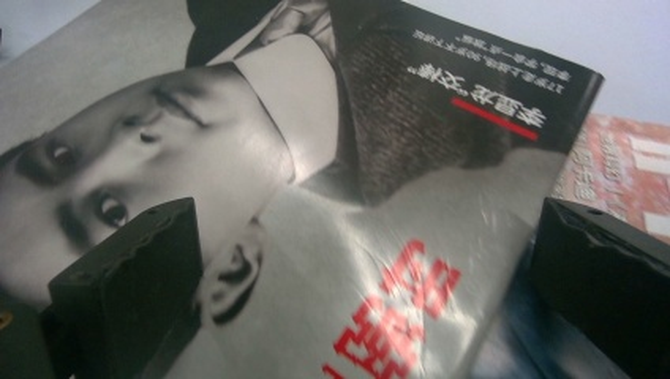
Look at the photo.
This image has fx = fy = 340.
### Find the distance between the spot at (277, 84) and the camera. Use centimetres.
~14.8 cm

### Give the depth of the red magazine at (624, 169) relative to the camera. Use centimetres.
~11.9 cm

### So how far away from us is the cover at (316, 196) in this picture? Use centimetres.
~10.9 cm

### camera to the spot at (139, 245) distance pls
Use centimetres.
~6.3 cm

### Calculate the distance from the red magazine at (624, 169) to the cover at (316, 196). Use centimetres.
~10.8 cm

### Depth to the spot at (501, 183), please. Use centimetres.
~10.2 cm

